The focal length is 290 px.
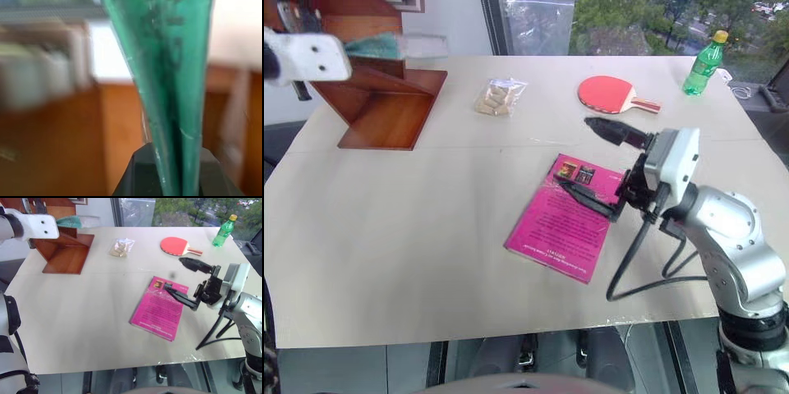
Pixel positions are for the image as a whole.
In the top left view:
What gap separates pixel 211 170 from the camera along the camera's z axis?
0.070 meters

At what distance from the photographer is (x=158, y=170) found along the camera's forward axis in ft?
0.220

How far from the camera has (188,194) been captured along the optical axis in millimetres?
63

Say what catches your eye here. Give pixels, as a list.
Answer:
- teal book (162,62)

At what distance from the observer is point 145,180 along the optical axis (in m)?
0.068

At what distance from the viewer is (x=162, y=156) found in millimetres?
65

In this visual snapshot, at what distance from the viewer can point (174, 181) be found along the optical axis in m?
0.064

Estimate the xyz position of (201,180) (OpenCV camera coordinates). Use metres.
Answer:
(0.017, 0.020, 0.067)

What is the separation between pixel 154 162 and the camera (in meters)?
0.074

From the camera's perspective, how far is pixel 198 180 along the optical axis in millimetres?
64
